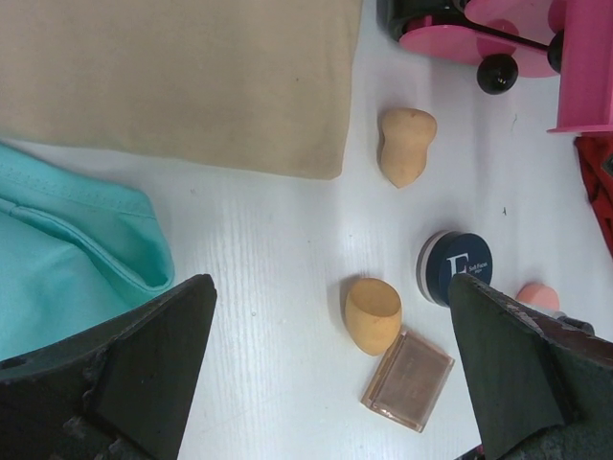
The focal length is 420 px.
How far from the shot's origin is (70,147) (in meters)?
0.209

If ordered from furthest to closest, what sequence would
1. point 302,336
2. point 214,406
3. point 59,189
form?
1. point 302,336
2. point 214,406
3. point 59,189

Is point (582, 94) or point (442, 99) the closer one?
point (582, 94)

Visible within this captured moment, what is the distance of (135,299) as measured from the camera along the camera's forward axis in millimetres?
219

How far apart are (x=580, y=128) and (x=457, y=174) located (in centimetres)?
16.5

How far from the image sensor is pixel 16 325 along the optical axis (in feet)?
0.639

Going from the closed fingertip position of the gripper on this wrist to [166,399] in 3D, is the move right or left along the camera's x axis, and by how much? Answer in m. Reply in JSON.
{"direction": "left", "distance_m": 0.044}

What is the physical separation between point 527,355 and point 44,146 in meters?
0.226

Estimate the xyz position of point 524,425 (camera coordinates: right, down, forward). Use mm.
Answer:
(49, 44, 89)

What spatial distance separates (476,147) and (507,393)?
0.298 meters

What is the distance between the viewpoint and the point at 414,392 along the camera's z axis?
0.330m

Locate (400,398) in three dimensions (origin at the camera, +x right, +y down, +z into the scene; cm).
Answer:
(7.6, 13.4, 32.4)

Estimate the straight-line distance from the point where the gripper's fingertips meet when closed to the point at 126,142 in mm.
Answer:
135

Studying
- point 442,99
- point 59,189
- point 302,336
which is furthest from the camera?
point 442,99

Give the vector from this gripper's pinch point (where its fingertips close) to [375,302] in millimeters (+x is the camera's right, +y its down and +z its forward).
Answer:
(39, 31, 132)

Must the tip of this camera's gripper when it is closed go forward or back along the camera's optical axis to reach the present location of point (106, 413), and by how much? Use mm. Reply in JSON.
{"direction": "back", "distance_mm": 68}

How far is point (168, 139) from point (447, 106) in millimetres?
227

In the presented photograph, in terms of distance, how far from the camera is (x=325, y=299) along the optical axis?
0.294 m

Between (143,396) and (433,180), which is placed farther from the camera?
(433,180)

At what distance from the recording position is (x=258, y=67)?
0.783ft

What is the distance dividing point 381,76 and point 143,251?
204 millimetres

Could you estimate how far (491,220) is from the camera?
0.372 meters

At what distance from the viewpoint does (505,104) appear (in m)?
0.368

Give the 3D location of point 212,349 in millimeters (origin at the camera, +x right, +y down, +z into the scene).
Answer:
(-58, 74, 259)

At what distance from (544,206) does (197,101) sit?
357 mm

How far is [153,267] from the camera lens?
8.78 inches

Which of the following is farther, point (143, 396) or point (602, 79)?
point (602, 79)
